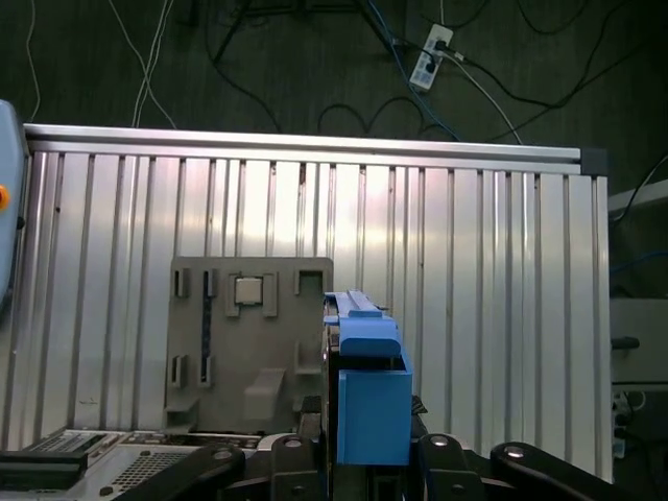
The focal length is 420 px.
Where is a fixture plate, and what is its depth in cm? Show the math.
Pixel: (251, 334)
Edges: (247, 433), (251, 258)
Size in pixels = sqrt((251 - 247)^2 + (433 - 258)^2) = 175 px
Actual size ≈ 22.0 cm
Depth = focal length * actual size / size in pixels = 420 * 22.0 / 175 = 52.8 cm
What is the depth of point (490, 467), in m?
0.12
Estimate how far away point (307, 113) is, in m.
1.42
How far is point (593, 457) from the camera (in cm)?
53.4
